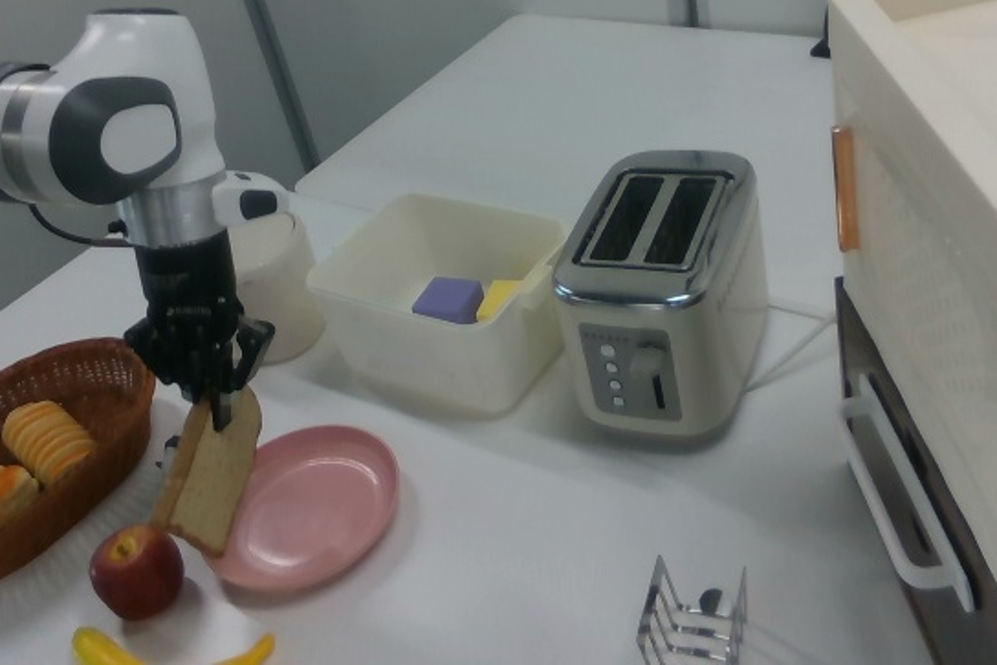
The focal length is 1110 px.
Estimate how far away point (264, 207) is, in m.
0.91
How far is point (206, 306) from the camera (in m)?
0.92
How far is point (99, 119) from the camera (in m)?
0.76
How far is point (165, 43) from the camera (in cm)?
83.1
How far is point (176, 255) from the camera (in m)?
0.88
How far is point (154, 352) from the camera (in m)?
0.95
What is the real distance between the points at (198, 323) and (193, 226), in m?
0.09
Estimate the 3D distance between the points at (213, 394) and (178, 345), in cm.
5.3
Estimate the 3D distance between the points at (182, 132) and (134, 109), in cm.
7.0
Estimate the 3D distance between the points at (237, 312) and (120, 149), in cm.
20.4
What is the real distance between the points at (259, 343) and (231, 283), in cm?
5.5
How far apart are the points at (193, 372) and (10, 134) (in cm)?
27.4
